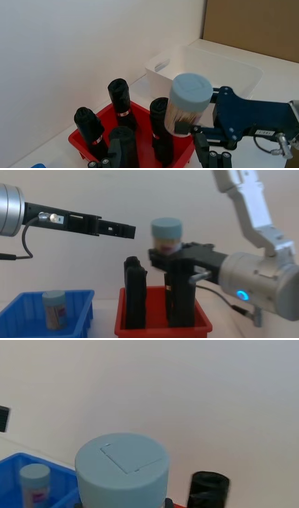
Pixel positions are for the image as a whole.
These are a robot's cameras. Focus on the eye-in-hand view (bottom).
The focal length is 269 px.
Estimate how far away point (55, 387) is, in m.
0.604
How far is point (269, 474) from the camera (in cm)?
43.0
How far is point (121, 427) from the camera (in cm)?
55.0
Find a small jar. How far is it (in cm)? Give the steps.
Position in the image: (35, 488)
Opposite edges: (21, 489), (49, 489)
Apparent span = 49 - 21 = 28 px
Real span ≈ 4.7 cm
Distance = focal length × real span / apparent span = 269 × 4.7 / 28 = 45.2 cm
